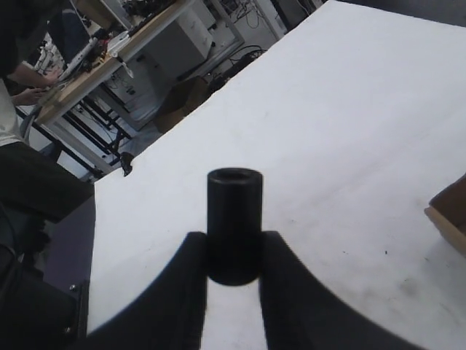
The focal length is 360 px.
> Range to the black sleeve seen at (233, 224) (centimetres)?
10
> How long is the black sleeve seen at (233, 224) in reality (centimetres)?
4
